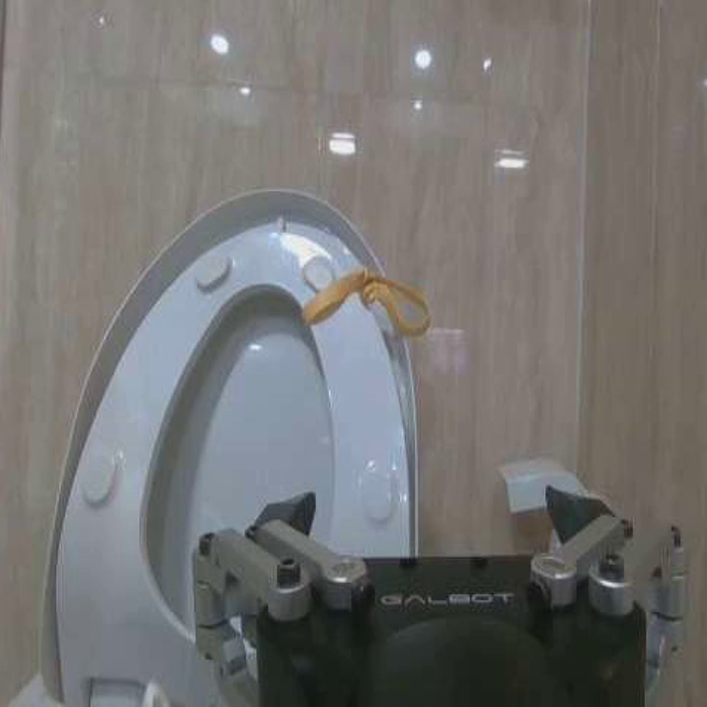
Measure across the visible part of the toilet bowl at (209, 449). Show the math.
Real size: about 37.5 cm
Opposite edges: (68, 449), (414, 449)
Size in pixels = 414 - 68 = 346 px
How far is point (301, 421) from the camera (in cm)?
57.7
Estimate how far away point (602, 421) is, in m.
0.61
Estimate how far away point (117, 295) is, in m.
0.71
